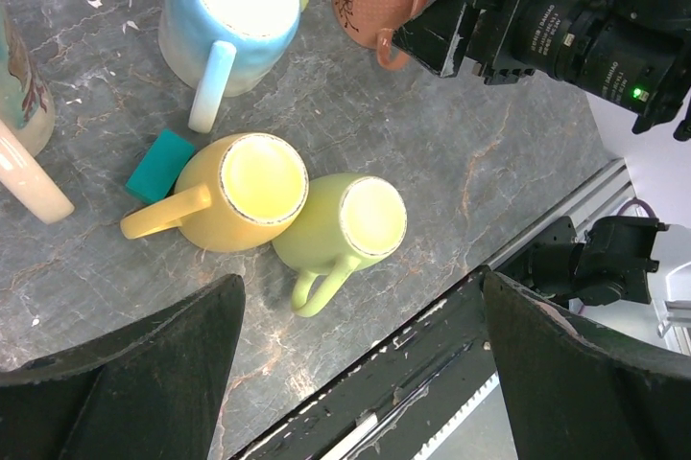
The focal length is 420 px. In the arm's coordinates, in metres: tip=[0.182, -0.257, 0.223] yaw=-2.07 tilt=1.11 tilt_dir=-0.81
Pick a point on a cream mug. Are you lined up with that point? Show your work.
Cream mug: at (3, 101)
Where the gripper would land if lowered straight down: (222, 287)
Offset right in the image ≈ -0.127 m
Offset up in the image ≈ 0.088 m
Image right, in the arm's axes = (cos(yaw), sin(yaw)) = (cos(-2.07), sin(-2.07)) = (-0.479, -0.878)
Image up, in the arm's axes = (-sin(yaw), cos(yaw)) = (0.878, -0.479)
Move = offset right * image right + offset up * image up = -0.127 * (-0.479, -0.878) + 0.088 * (0.878, -0.479) = (0.138, 0.069) m
New position = tip + move = (0.182, -0.257) + (0.138, 0.069) = (0.320, -0.188) m
Distance to move = sqrt(0.138^2 + 0.069^2) = 0.154 m
Lined up (within 0.02 m)? 0.154 >= 0.02, so no
